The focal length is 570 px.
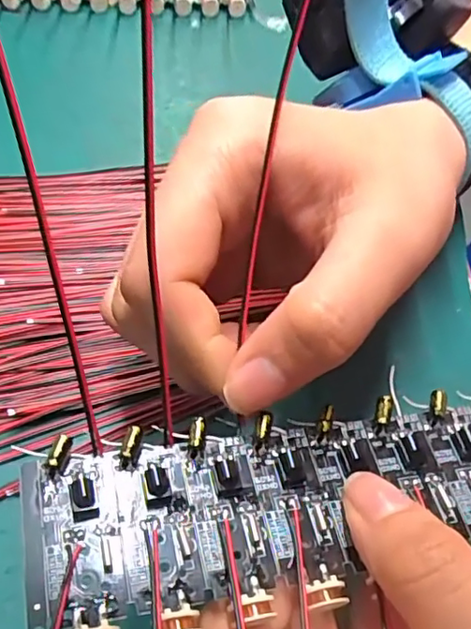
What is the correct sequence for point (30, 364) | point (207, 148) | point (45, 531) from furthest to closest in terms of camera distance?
point (30, 364) > point (207, 148) > point (45, 531)

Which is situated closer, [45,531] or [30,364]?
[45,531]

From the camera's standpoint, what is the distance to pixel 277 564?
0.115 m

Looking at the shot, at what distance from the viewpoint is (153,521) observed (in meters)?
0.118

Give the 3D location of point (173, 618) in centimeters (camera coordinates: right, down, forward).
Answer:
(-1.2, 5.8, 10.1)

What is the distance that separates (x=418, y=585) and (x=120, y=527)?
6.1 centimetres

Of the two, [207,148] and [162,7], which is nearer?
[207,148]

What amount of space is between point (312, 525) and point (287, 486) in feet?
0.035

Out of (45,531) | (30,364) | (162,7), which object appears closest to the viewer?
(45,531)

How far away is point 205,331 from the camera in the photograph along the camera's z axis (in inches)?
5.25

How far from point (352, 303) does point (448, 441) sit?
1.93 inches

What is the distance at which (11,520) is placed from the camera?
169 mm

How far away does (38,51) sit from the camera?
1.092ft

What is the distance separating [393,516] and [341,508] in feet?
0.052

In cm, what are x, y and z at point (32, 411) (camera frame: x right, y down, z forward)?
(-6.9, 3.4, 19.0)

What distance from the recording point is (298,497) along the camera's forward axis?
12.7 centimetres

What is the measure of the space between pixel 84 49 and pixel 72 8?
3.4 cm

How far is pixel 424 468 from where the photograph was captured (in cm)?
13.7

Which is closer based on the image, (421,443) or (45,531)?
(45,531)

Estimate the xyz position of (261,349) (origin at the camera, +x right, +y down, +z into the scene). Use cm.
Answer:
(0.6, 0.9, 12.9)

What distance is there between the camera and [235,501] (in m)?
0.124

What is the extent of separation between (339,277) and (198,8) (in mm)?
298

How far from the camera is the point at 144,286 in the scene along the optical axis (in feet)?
0.429
